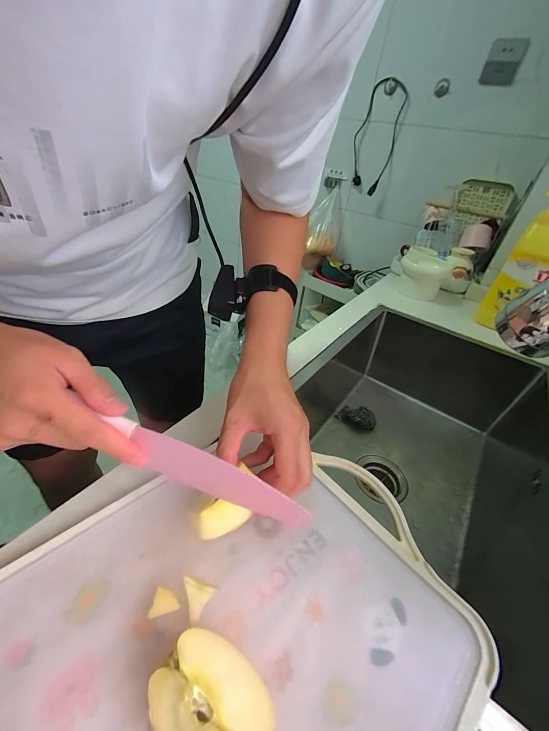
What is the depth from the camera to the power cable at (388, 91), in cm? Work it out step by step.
Opposite edges: (392, 76), (359, 191)
Real size across the line of sight ≈ 46.7 cm
Size in pixels = √((392 − 359)² + (191 − 76)²) = 120 px
Focal length ≈ 290 px
Distance from the camera = focal length × real size / size in pixels = 290 × 46.7 / 120 = 112.9 cm
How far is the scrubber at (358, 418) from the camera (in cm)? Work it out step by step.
Opposite edges: (340, 408), (376, 425)
Real size across the line of sight ≈ 9.6 cm
Size in pixels = √((376 − 340)² + (425 − 408)²) = 40 px
Distance from the camera = focal length × real size / size in pixels = 290 × 9.6 / 40 = 69.6 cm
